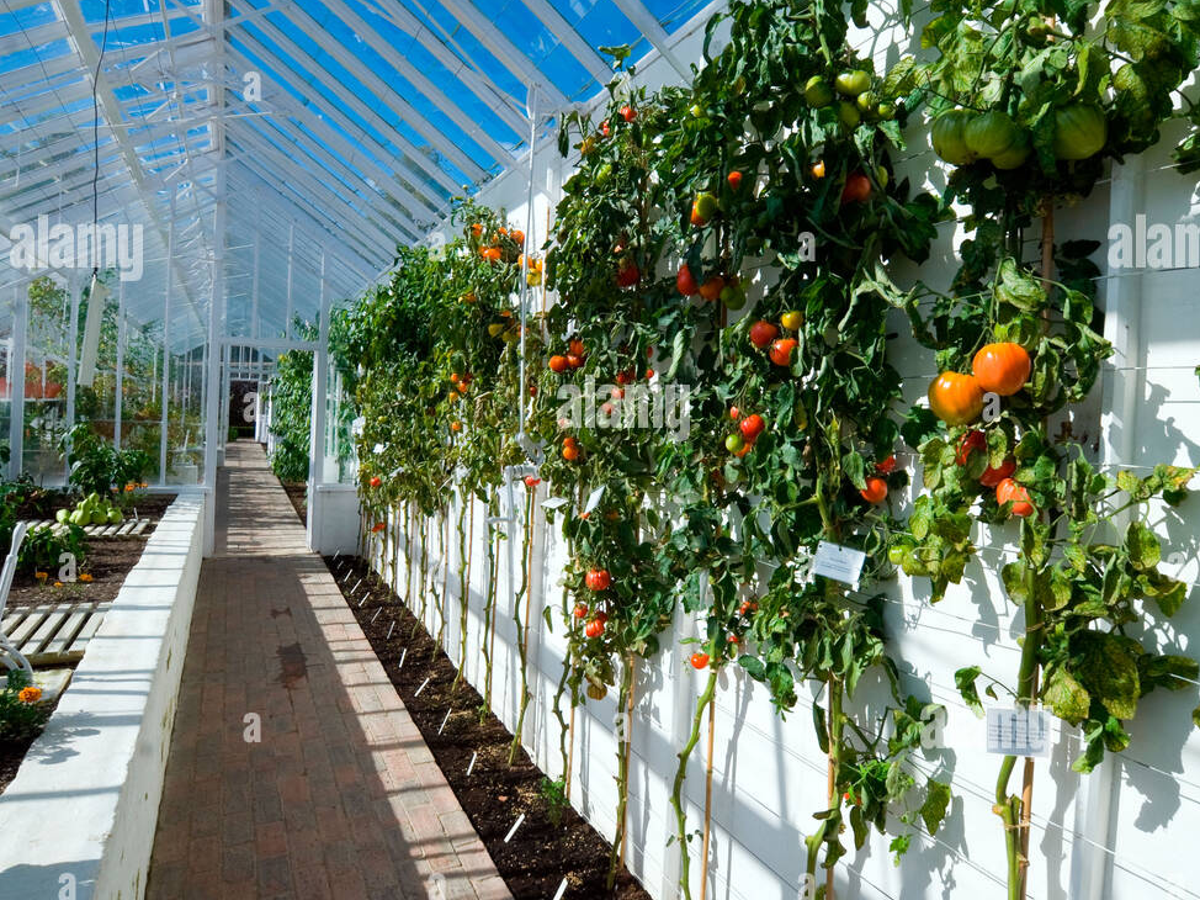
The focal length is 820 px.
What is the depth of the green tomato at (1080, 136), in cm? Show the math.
Edges: (1081, 103), (1081, 160)
True span ≈ 8.7 cm
Apparent span = 160 − 103 = 57 px
Distance from the camera = focal length × true span / apparent span = 820 × 8.7 / 57 = 125.2 cm
